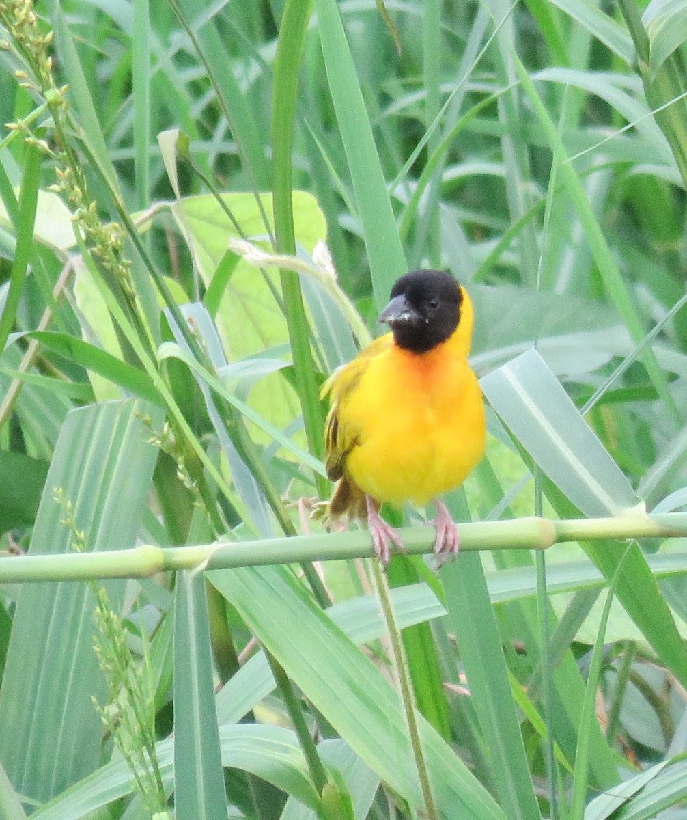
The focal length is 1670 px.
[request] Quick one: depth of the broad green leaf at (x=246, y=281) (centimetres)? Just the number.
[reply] 61.5
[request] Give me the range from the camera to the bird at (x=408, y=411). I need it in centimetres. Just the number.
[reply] 56.7
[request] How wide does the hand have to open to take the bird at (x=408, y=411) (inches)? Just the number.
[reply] 2.2
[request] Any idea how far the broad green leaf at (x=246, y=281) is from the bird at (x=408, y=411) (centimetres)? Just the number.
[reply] 8.9
